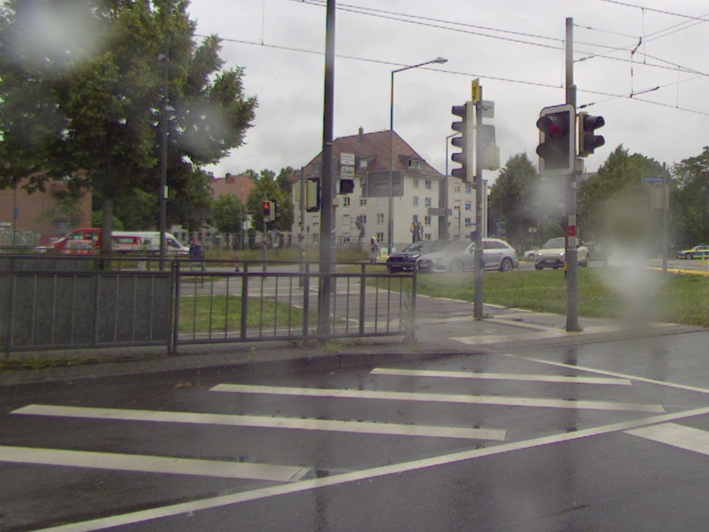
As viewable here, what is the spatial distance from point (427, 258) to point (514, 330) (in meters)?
16.4

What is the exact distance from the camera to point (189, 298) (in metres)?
14.2

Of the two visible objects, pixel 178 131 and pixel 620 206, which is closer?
pixel 178 131

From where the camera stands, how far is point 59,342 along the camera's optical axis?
23.3 feet

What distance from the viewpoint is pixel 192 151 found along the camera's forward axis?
101 ft

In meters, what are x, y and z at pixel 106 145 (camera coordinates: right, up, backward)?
(-10.11, 4.85, -30.09)

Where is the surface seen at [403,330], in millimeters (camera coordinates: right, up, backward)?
(629, -759, -8522)

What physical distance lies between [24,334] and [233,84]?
26.0 meters

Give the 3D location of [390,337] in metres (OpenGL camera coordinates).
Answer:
(0.48, -0.84, -8.60)

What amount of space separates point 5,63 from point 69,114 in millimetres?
2633

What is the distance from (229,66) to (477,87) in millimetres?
21663

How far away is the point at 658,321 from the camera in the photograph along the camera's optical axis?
9.97 metres

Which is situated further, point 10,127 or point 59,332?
point 10,127

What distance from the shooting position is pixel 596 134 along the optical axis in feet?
30.7

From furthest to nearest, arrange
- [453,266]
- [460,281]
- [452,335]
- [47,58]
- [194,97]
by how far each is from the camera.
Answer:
[194,97], [47,58], [453,266], [460,281], [452,335]

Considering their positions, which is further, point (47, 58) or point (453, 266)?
point (47, 58)

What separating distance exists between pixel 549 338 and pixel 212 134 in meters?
26.4

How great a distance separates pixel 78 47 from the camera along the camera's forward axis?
1011 inches

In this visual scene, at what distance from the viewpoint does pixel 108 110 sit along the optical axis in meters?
27.8

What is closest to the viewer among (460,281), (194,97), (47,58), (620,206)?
(460,281)

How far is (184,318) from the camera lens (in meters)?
10.9

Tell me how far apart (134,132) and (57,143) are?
2.77m

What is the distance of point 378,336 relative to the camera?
28.0ft
